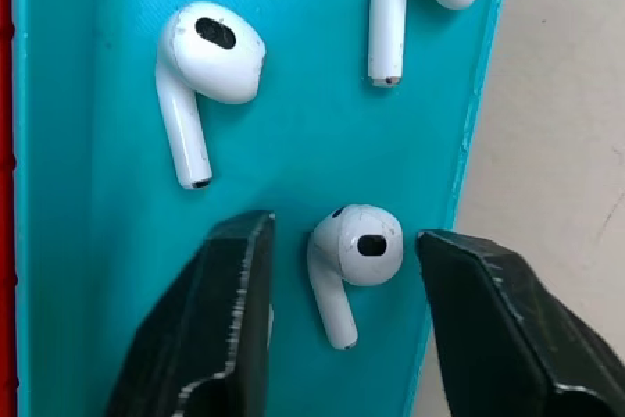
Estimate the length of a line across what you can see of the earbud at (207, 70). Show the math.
True size ≈ 3.1 cm
Edges: (184, 186), (220, 6)
Apparent size = √((220 - 184)² + (186 - 6)²) = 184 px
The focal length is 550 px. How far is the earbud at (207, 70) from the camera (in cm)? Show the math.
Distance from the camera = focal length × true size / apparent size = 550 × 3.1 / 184 = 9.3 cm
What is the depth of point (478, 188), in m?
0.114
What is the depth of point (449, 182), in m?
0.109
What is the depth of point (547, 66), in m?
0.109
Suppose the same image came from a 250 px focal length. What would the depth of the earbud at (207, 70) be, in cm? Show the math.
Distance from the camera = focal length × true size / apparent size = 250 × 3.1 / 184 = 4.2 cm
